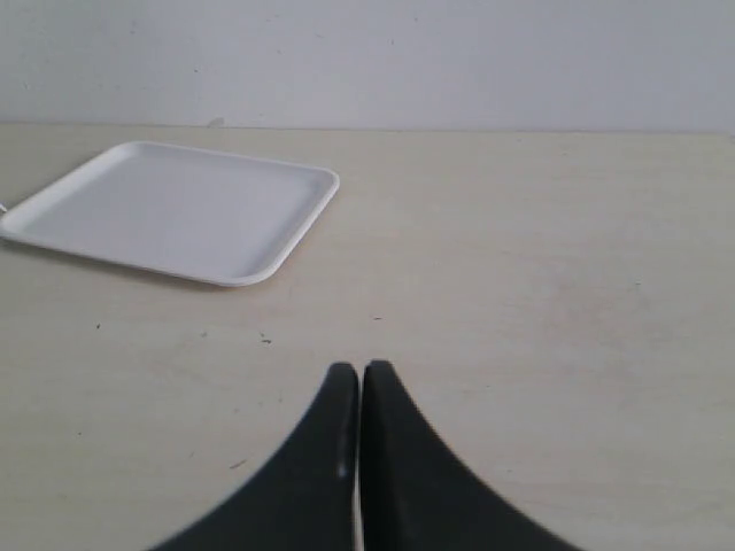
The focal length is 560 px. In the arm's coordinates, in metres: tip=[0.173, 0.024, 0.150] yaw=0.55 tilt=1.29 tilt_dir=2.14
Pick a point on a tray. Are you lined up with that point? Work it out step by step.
Tray: at (173, 211)
Spot straight below the gripper: below the image
Gap right in the image ≈ -0.181 m
Gap up in the image ≈ 0.361 m
Image right, in the arm's axes = (cos(yaw), sin(yaw)) = (cos(0.55), sin(0.55)) = (0.853, 0.523)
Image up, in the arm's axes = (-sin(yaw), cos(yaw)) = (-0.523, 0.853)
Move = gap right × image right + gap up × image up = -0.181 × (0.853, 0.523) + 0.361 × (-0.523, 0.853) = (-0.343, 0.213) m
New position = tip + move = (0.173, 0.024) + (-0.343, 0.213) = (-0.170, 0.237) m
Length of the move = √((-0.343)² + 0.213²) = 0.404 m
Lined up (within 0.02 m)? 0.404 ≥ 0.02, so no
